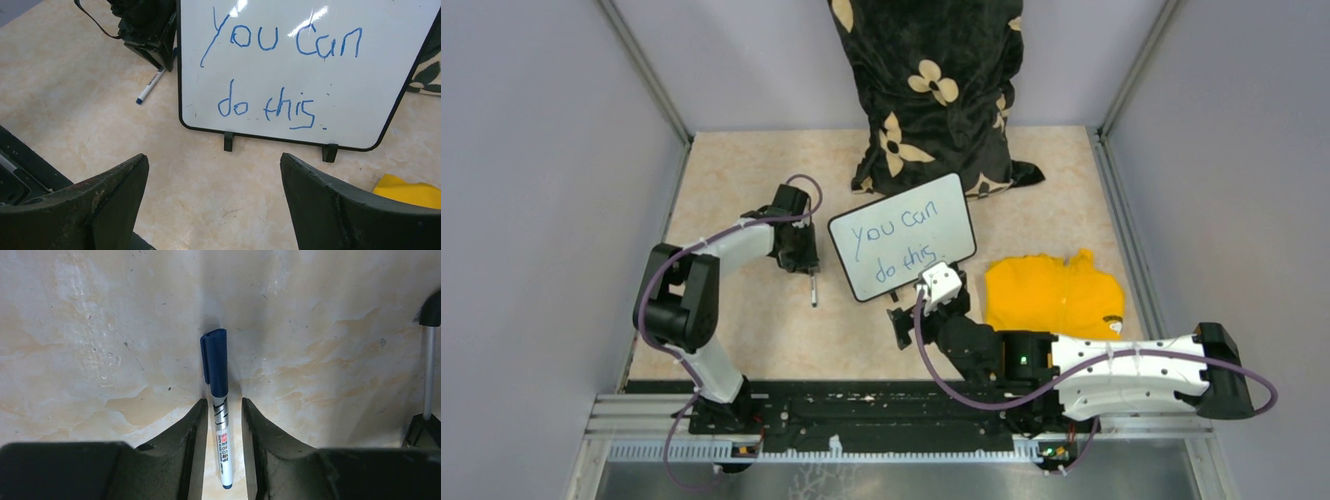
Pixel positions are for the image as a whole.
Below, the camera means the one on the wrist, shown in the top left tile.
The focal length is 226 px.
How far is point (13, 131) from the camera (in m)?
0.378
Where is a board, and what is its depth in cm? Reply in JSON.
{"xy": [364, 94], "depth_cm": 29.1}
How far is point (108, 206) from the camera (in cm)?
9.2
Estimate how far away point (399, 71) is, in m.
0.273
